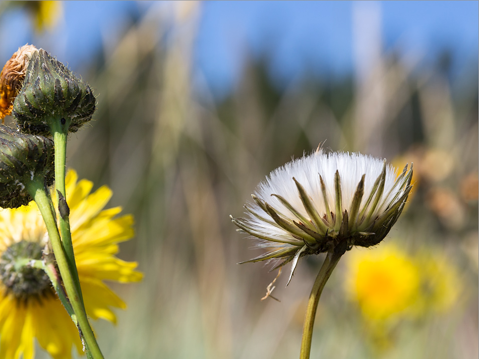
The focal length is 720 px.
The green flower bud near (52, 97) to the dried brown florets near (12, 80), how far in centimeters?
approx. 1.9 centimeters

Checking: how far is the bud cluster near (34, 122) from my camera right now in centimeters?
approx. 13.0 centimeters

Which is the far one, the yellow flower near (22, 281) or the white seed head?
the yellow flower

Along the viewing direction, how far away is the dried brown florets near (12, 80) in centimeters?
approx. 14.1 centimeters

